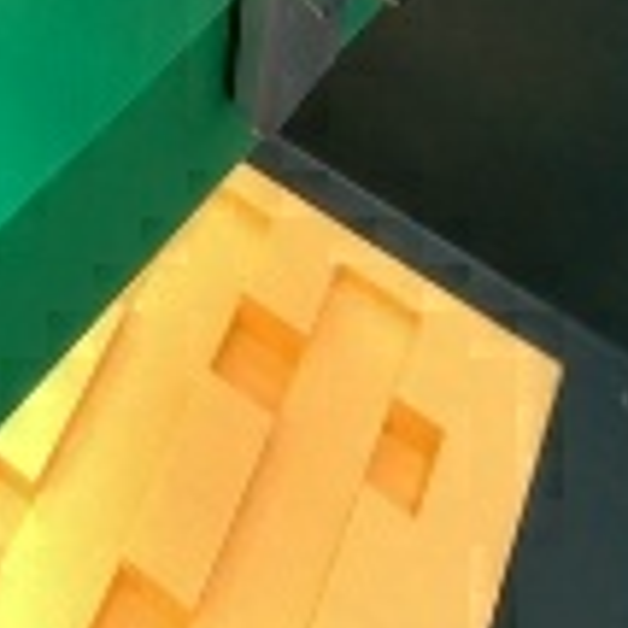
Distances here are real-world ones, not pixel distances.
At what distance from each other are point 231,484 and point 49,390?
0.080 meters

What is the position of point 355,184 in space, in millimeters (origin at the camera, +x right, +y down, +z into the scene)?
(21, -53, 505)

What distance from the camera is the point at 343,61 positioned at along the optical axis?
17.99 inches

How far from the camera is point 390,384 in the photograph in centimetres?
41.8

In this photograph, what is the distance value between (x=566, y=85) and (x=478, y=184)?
0.067 meters

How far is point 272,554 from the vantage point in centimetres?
38.0

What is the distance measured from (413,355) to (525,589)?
0.096 meters

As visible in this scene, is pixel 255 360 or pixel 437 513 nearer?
pixel 437 513

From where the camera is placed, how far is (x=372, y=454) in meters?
0.414

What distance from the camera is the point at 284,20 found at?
0.379 ft

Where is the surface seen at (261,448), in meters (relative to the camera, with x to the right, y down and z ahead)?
(-0.023, 0.041, 0.386)

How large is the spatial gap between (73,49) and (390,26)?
0.340 metres

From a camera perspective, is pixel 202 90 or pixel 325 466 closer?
pixel 202 90

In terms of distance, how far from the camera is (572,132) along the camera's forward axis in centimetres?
42.8

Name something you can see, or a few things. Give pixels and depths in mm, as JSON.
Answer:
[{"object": "board", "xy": [331, 572], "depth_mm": 374}]

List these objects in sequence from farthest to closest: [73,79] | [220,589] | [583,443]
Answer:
[583,443] > [220,589] > [73,79]

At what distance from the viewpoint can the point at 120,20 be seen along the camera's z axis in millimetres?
111

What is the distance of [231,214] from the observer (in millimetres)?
432
